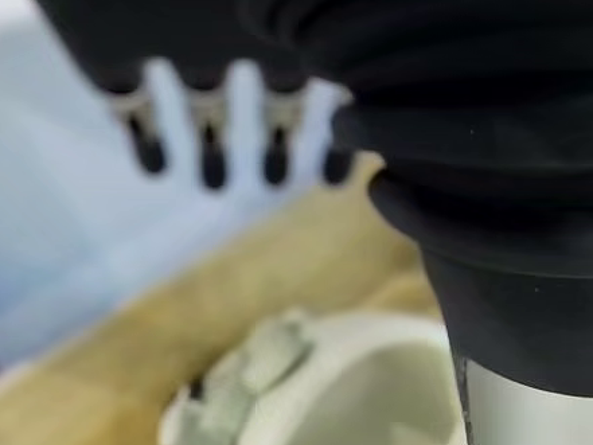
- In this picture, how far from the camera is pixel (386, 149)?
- 7.2 cm
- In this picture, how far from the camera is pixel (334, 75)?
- 7.7 cm
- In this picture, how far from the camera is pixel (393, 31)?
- 6.4 cm
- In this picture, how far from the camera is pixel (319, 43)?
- 7.2 cm
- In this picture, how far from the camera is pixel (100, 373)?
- 25.1 cm
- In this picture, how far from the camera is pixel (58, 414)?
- 23.9 cm
